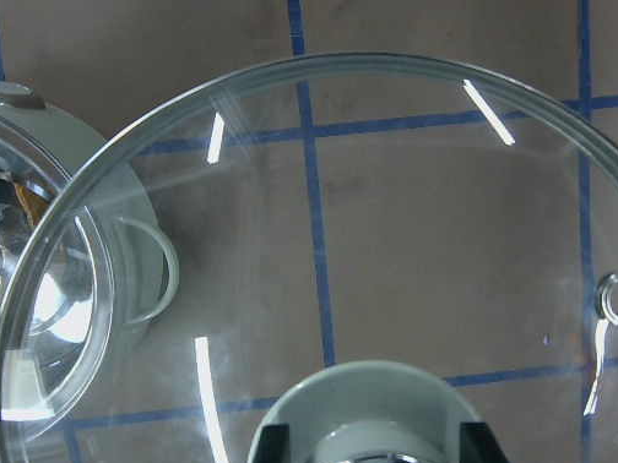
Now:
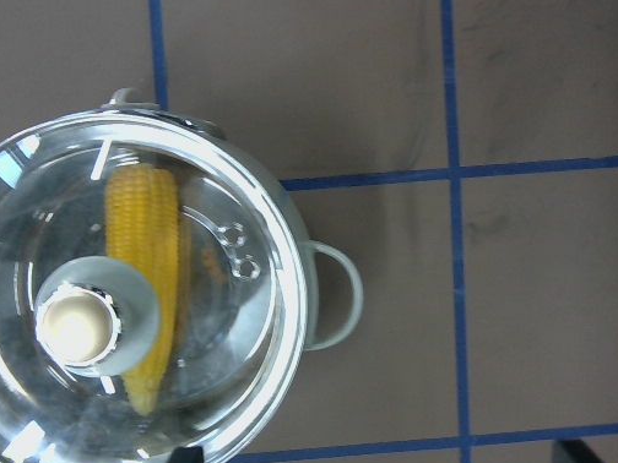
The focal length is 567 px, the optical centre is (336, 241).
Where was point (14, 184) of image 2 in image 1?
out of view
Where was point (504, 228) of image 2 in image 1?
[361, 187]
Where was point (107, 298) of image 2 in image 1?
out of view
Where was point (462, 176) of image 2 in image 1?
[316, 136]
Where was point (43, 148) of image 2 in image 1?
out of view
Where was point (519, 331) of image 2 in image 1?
[380, 289]
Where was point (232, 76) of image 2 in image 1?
[66, 36]
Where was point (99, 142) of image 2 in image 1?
out of view
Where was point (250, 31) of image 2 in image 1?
out of view
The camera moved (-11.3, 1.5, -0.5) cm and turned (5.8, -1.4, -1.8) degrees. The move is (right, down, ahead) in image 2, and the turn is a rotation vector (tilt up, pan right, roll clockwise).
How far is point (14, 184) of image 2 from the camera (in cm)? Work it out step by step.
Same point in image 1: out of view, so can't triangulate
Depth: about 35.8 cm
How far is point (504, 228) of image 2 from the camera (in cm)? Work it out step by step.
Same point in image 1: (361, 187)
Lens distortion: small
Corrected for the turn = (361, 187) rotated by (-5.8, 1.4, 1.8) degrees = (376, 246)
Disparity in x = 376 - 504 = -128 px
Pixels from centre = 376 - 336 = 40 px
Depth = (focal length * move right - pixels from centre * move ahead) / disparity = (567 * (-11.3) - 40 * (-0.5)) / (-128) = (-6407.1 - (-20)) / (-128) = -6387.1 / (-128) = 49.9 cm
